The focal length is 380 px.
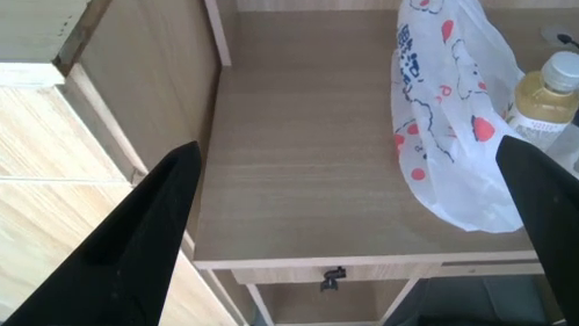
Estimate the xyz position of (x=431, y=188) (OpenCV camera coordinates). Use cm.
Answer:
(15.9, 3.0, 43.6)

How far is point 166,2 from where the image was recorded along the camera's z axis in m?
0.434

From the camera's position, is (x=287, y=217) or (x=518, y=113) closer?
(x=518, y=113)

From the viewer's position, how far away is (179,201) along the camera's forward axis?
116 millimetres

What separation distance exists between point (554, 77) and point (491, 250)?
19.8cm

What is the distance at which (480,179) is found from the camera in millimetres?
414

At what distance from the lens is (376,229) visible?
0.459 meters

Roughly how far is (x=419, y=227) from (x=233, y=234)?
0.721 ft

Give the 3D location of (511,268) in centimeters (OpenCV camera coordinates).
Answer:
(30.9, 14.8, 53.1)

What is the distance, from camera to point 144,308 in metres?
0.095

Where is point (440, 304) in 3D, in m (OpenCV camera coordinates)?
(0.420, 0.397, 1.070)

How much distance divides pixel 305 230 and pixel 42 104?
0.287 meters

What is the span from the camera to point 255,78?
61.1 cm

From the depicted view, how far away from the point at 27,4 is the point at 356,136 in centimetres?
38.0

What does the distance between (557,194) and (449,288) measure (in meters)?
1.128

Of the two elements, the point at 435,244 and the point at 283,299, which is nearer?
the point at 435,244

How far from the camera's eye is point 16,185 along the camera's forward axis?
15.96 inches

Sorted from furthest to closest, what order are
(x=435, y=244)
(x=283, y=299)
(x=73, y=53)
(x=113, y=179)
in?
(x=283, y=299) → (x=435, y=244) → (x=113, y=179) → (x=73, y=53)

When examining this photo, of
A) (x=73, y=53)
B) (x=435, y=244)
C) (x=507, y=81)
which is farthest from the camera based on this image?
(x=507, y=81)

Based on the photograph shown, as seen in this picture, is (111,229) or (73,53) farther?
(73,53)

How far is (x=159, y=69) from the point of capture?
16.61 inches

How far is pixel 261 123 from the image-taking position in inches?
21.99

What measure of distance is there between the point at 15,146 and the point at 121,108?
0.313 feet
